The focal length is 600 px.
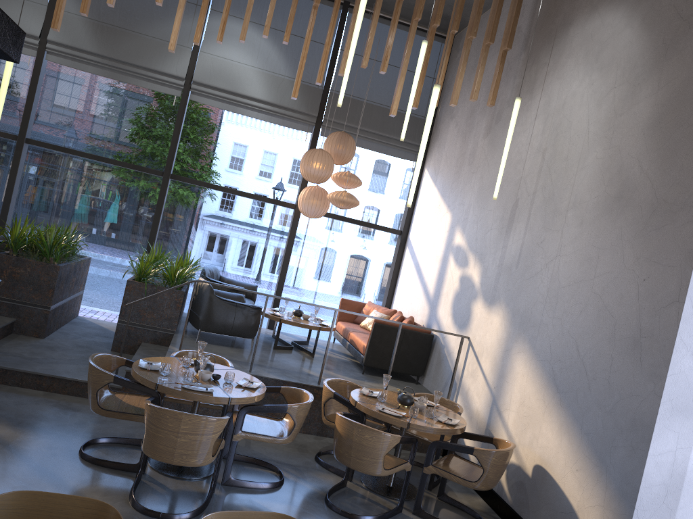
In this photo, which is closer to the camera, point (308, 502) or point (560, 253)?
point (308, 502)

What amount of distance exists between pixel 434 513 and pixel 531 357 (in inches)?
64.9

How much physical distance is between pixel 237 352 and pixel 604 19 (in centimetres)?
529

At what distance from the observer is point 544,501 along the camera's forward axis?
193 inches

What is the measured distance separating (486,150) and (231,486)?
5058 mm

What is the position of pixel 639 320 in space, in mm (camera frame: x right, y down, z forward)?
(2104, 440, 4314)

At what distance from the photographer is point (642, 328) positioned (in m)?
4.26

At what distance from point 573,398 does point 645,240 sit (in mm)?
1373

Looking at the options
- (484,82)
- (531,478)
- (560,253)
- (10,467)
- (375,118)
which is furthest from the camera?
(375,118)

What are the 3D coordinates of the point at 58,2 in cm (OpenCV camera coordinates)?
(-294, -263, 612)

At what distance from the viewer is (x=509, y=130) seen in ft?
19.1

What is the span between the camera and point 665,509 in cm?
402

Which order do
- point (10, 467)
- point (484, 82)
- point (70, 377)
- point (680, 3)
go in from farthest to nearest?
point (484, 82) → point (70, 377) → point (680, 3) → point (10, 467)

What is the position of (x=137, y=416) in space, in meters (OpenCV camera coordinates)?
(-1.60, 1.21, 4.60)

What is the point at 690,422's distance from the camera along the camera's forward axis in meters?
4.01

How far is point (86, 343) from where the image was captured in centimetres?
744

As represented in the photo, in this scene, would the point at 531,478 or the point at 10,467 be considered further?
the point at 531,478

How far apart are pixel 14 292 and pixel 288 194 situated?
65.1 feet

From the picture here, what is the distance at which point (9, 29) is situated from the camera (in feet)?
4.63

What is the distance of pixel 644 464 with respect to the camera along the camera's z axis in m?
3.97

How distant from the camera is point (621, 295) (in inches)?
179

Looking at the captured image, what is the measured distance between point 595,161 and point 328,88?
17.2 feet
